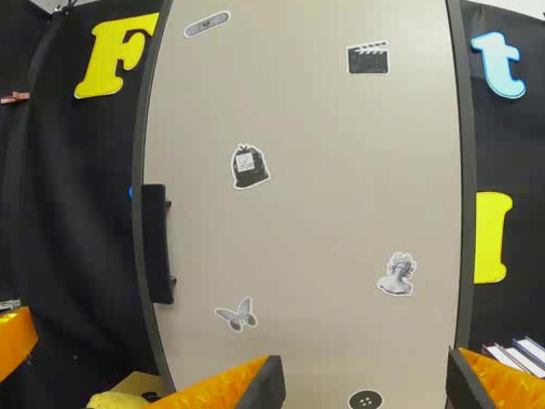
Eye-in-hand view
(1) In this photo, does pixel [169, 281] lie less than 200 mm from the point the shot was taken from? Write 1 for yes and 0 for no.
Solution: 0
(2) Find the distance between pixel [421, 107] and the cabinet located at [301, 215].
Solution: About 18.2 cm.
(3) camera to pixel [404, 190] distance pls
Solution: About 33.2 cm from the camera.
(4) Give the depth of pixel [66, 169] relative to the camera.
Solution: Close to 108.6 cm.
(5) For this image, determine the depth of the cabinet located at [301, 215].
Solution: Looks like 36.3 cm.
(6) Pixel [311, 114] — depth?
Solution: It's 35.6 cm away.
